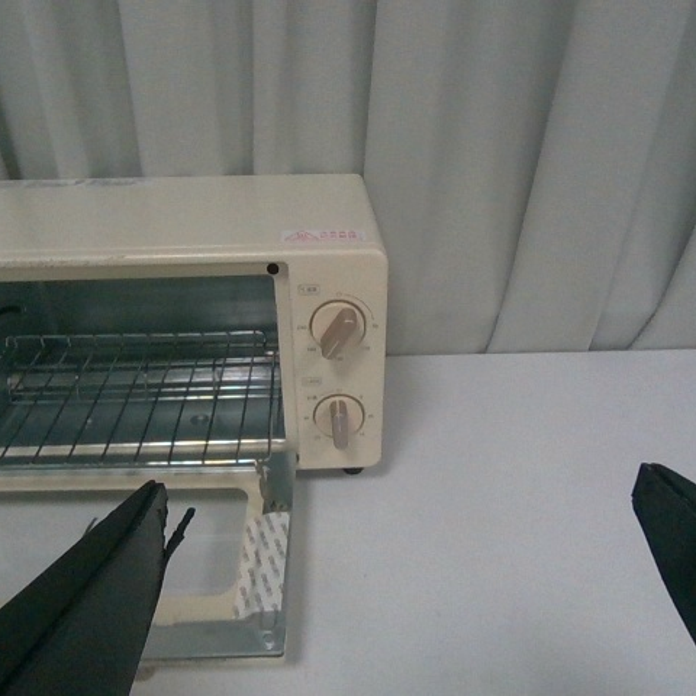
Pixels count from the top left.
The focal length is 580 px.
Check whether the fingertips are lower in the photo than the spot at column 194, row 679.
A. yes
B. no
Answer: B
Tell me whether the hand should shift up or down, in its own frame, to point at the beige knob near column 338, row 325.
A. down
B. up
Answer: A
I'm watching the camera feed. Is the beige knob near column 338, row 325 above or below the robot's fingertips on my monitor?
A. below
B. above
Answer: B
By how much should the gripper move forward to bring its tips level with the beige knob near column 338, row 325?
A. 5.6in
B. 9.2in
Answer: B
